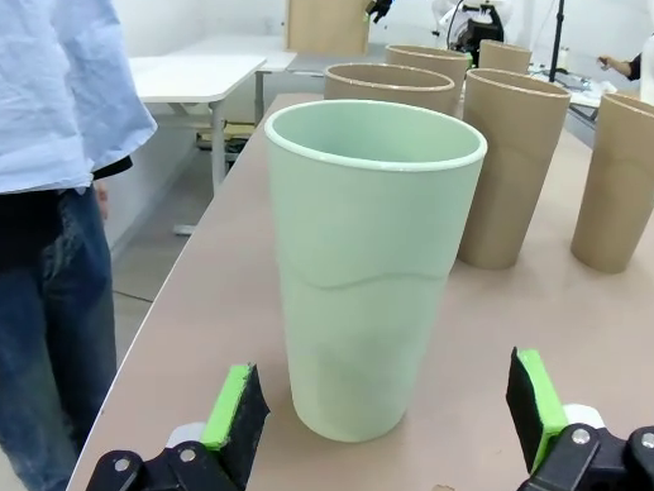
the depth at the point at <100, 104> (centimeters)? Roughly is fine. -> Looking through the camera, the point at <100, 104> is about 45 centimeters away.
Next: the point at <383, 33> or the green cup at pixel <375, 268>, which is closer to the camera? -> From the camera's viewpoint, the closer of the point at <383, 33> and the green cup at pixel <375, 268> is the green cup at pixel <375, 268>.
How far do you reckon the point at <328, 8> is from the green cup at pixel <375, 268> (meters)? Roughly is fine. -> Measured in 3D, the distance from the point at <328, 8> to the green cup at pixel <375, 268> is 2.06 meters.
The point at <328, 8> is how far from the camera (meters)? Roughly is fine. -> From the viewpoint of this photo, the point at <328, 8> is 1.92 meters away.
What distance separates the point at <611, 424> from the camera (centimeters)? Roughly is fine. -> The estimated depth of the point at <611, 424> from the camera is 23 centimeters.
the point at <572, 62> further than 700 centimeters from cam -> No
